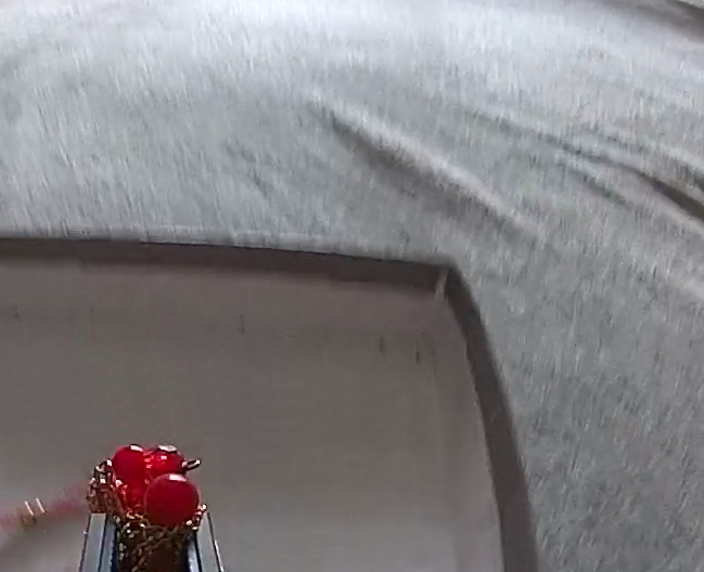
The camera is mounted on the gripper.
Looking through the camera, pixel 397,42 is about 21.3 in away.
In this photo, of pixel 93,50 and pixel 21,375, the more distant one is pixel 93,50.
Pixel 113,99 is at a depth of 16.1 in.
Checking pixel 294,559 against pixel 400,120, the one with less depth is pixel 294,559.
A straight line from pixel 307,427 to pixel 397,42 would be 16.5 in long.
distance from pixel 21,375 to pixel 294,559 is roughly 4.6 in
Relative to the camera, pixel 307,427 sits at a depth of 8.2 in.
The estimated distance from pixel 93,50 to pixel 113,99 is 4.7 in.
